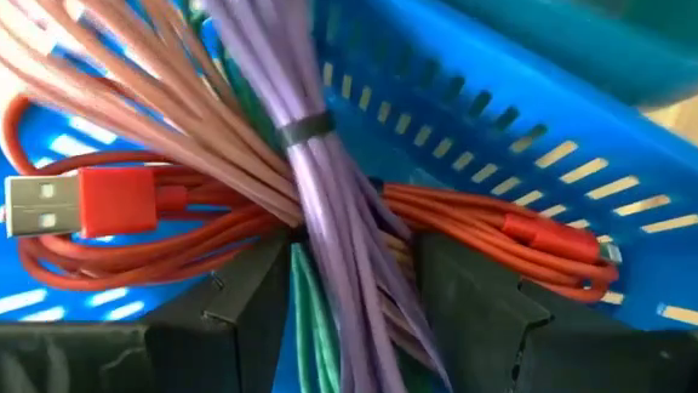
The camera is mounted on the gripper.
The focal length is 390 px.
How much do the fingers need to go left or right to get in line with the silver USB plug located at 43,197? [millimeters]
71 to the left
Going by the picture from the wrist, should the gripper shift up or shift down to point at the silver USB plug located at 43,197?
up
